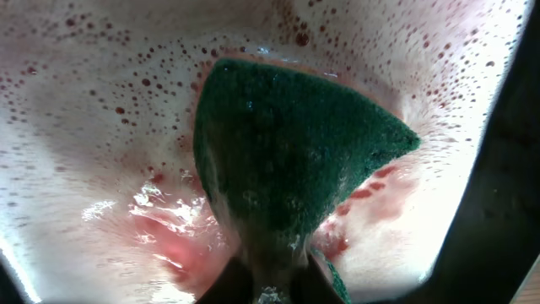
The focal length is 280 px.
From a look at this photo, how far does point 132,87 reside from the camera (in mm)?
78

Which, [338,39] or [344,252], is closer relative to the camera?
[338,39]

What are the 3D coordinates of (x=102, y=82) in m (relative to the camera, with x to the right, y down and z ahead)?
(-0.048, -0.020, 0.077)

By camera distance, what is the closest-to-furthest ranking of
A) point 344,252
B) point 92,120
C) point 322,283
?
point 322,283
point 92,120
point 344,252

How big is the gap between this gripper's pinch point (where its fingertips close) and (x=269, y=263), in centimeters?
2.3

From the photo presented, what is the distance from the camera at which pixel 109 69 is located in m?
0.08

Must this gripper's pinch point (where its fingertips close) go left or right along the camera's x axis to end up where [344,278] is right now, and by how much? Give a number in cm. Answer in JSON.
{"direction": "right", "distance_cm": 3.4}

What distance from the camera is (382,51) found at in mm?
84

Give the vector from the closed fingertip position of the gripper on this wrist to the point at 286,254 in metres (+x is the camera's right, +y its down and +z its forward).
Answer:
(0.005, -0.006, -0.022)

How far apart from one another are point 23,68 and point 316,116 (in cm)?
8.2

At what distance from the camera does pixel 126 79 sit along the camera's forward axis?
0.252 ft

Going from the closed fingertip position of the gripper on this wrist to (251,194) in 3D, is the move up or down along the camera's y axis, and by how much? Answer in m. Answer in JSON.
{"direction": "up", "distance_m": 0.022}

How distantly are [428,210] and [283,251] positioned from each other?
74mm

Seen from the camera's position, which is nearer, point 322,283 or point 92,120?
point 322,283

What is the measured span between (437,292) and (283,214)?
0.337ft

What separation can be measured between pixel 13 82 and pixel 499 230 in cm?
16.5

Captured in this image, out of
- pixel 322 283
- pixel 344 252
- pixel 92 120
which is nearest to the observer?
pixel 322 283

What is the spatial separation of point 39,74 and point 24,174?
3.5 centimetres

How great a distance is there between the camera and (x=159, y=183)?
0.09m

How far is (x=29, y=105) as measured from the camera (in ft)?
0.26

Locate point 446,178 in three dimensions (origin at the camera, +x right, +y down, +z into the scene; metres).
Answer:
(0.069, 0.010, 0.108)

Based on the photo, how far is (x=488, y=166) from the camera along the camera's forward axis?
0.329 feet

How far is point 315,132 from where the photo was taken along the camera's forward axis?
0.07 m

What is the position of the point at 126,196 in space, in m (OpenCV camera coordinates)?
(-0.050, 0.015, 0.093)

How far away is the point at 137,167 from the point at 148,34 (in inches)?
1.62

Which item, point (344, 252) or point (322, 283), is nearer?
point (322, 283)

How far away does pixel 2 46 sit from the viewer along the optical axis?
0.237 ft
